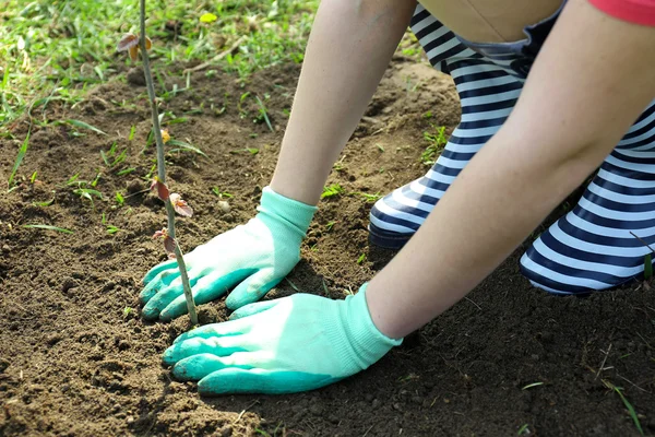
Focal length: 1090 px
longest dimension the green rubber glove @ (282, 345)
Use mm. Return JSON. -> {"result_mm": 217}
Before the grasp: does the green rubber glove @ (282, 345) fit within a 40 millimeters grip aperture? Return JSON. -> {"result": false}
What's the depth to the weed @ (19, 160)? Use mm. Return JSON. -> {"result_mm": 1253}
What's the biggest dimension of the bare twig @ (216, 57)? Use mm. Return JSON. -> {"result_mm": 93}
